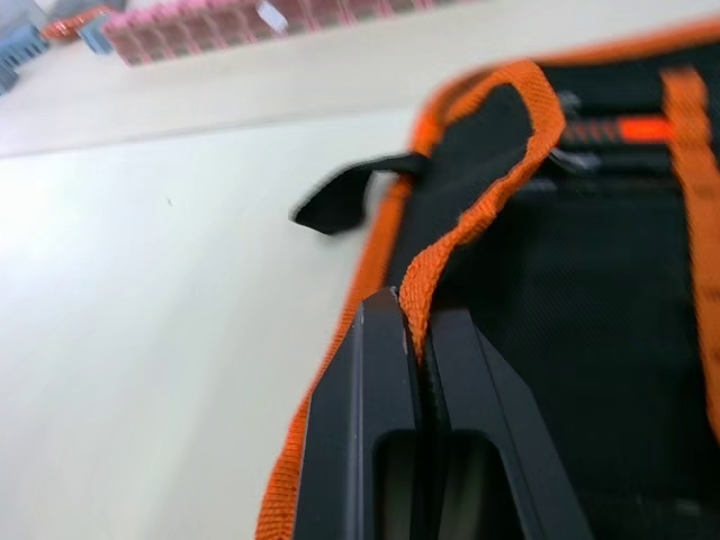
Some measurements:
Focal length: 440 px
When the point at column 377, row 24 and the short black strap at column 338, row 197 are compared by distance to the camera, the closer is the short black strap at column 338, row 197.
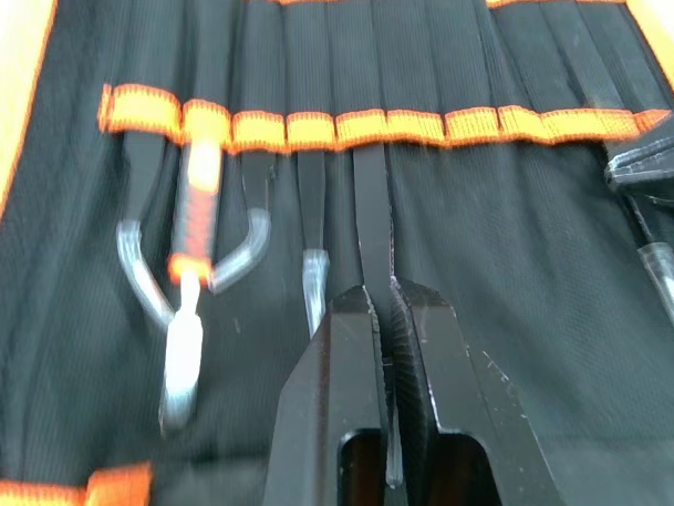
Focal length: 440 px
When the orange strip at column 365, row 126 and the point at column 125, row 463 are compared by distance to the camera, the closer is the point at column 125, row 463.
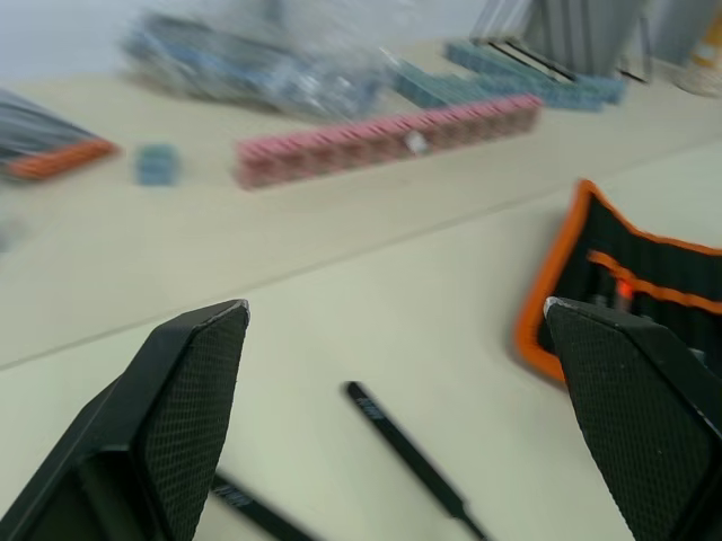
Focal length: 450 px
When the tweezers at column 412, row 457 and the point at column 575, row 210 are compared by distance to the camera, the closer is the tweezers at column 412, row 457.
